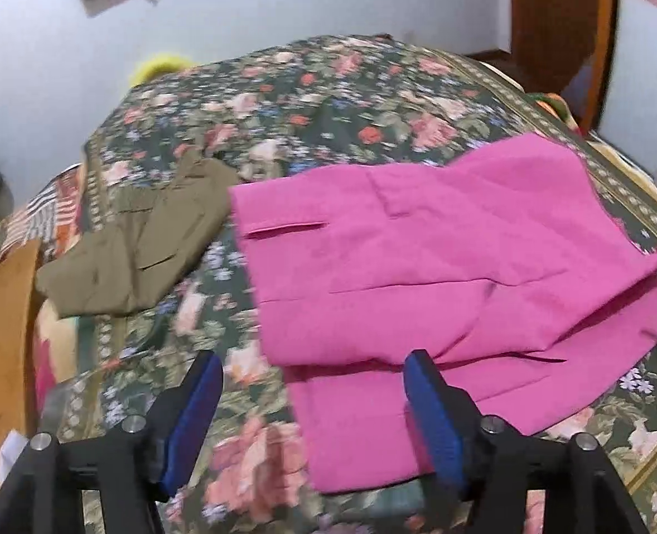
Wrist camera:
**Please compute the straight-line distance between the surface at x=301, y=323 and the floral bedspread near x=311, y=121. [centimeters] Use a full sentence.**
Measured in 3D, the distance from the surface at x=301, y=323 to the floral bedspread near x=311, y=121 is 29.4 centimetres.

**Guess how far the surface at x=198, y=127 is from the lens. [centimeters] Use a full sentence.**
Measured from the camera, the surface at x=198, y=127 is 53.0 centimetres away.

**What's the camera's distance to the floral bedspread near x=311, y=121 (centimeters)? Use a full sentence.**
The camera depth at the floral bedspread near x=311, y=121 is 38.3 centimetres.

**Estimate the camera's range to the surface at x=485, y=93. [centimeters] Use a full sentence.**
The surface at x=485, y=93 lies at roughly 42.4 centimetres from the camera.

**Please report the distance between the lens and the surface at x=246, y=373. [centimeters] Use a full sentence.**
Along the camera's viewing axis, the surface at x=246, y=373 is 20.4 centimetres out.

